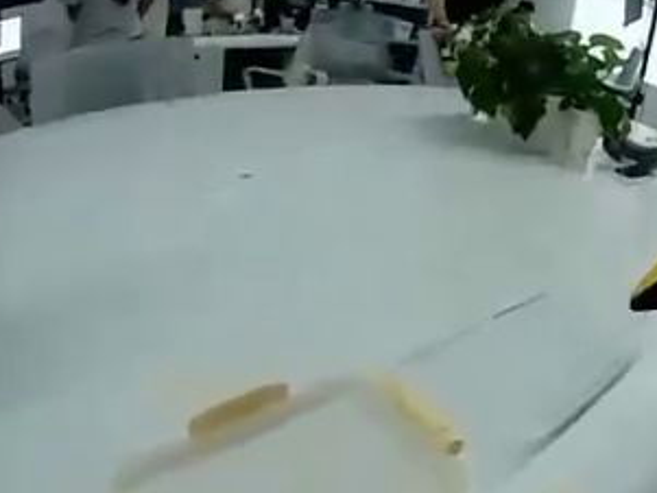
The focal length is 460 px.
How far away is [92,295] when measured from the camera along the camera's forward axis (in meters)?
0.360

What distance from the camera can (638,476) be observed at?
211 millimetres

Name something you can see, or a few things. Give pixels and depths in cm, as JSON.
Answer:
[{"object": "box", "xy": [291, 472], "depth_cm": 22.7}, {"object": "white bench", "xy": [193, 265], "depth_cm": 40.8}, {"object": "green plant", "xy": [531, 79], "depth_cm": 73.6}]

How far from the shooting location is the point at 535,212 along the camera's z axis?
566 millimetres

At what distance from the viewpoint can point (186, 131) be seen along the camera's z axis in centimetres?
80.0

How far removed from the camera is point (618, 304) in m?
0.384

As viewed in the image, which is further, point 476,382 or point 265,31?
point 265,31

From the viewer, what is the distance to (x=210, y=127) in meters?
0.820

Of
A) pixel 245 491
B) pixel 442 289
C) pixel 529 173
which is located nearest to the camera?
pixel 245 491

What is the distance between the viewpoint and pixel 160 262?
0.407 m

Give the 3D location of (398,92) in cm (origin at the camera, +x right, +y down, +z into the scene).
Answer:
(18.5, -44.8, 128.6)

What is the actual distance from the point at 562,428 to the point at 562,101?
2.368 feet

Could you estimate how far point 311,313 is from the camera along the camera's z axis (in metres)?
0.354

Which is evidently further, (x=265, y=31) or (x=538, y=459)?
(x=265, y=31)

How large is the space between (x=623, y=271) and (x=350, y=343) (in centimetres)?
33.5

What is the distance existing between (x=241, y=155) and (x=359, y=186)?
0.204m

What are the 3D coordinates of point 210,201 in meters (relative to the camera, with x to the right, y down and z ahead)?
(-0.138, -0.053, 0.527)

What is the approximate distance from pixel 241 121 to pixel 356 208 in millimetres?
445
